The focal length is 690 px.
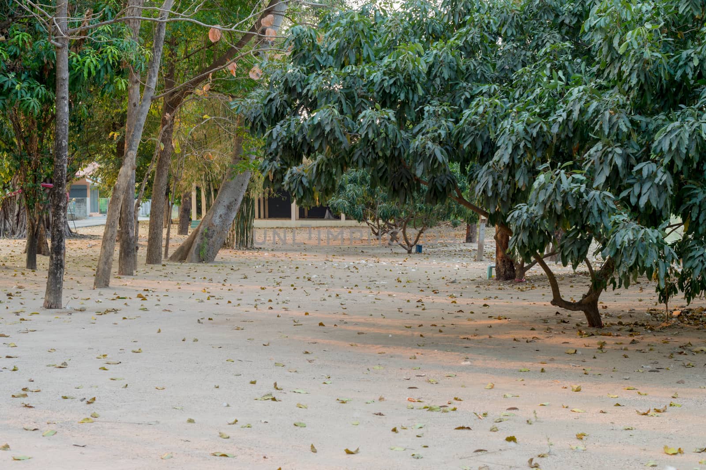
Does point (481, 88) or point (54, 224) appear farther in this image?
point (54, 224)

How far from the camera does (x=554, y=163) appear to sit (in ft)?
24.0

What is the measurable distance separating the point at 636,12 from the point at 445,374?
3.91 metres

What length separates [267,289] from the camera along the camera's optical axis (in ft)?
45.9

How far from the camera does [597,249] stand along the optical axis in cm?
639

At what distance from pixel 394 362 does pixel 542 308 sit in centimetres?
512

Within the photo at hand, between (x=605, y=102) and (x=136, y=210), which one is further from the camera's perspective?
(x=136, y=210)

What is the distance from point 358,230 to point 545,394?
103 feet

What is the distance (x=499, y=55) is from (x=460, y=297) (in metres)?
5.84

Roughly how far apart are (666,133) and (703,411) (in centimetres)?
233

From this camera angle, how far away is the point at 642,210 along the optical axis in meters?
6.09

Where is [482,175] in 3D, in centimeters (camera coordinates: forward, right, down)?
(691, 129, -59)

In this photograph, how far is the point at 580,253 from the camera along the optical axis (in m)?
6.60

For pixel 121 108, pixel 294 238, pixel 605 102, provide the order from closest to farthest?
1. pixel 605 102
2. pixel 121 108
3. pixel 294 238

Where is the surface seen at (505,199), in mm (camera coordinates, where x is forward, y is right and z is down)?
(6906, 1529, -357)

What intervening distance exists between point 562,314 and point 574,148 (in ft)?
15.5

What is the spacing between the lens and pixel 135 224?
15766 millimetres

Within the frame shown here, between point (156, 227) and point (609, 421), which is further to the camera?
point (156, 227)

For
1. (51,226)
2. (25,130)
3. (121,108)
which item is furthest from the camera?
(121,108)

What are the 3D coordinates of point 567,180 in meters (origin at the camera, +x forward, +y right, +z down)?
(6.01, 1.86, -0.47)

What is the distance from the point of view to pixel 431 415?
5344 millimetres

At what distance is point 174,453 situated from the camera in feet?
14.0

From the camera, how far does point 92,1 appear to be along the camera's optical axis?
1309 cm
